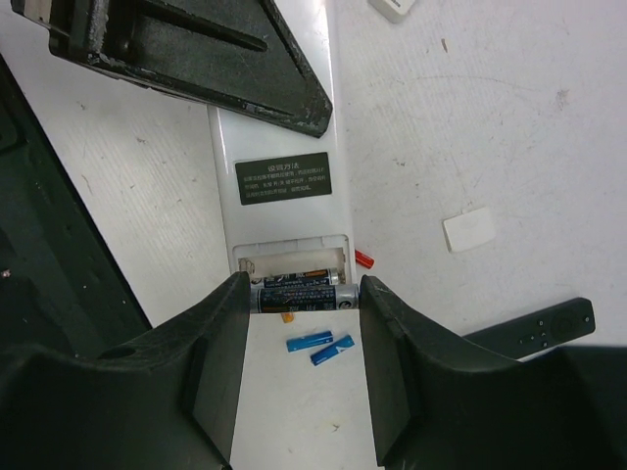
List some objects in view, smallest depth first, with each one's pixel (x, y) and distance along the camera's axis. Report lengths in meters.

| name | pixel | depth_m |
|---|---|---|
| black plastic tool | [239, 56] | 0.134 |
| white plastic device | [307, 234] | 0.158 |
| red plastic piece | [362, 259] | 0.351 |
| blue plastic piece | [325, 337] | 0.357 |
| blue plastic piece | [345, 343] | 0.359 |
| white square piece | [467, 231] | 0.367 |
| black remote control | [554, 325] | 0.382 |

